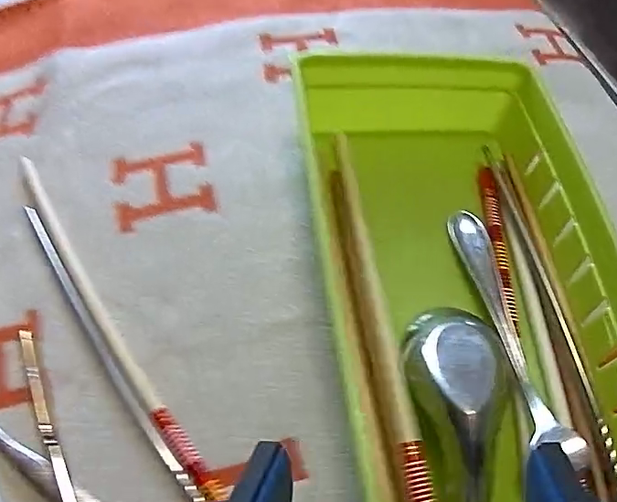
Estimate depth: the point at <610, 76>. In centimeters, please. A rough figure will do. It's 68 centimeters away.
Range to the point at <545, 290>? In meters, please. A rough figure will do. About 0.23 meters.
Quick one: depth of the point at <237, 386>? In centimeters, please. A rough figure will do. 21 centimeters or so.
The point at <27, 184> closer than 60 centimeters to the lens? yes
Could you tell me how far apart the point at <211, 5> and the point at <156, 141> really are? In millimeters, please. 124 millimeters
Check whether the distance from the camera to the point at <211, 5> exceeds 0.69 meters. no
